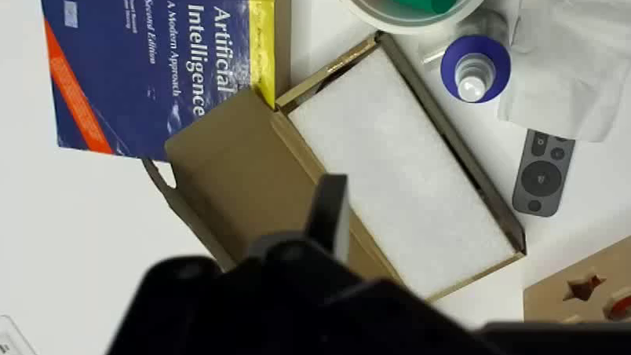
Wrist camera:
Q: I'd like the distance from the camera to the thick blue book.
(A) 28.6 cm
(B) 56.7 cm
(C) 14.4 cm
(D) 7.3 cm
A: B
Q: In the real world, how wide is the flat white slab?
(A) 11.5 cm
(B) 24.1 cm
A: A
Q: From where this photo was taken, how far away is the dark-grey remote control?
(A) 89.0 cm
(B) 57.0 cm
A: B
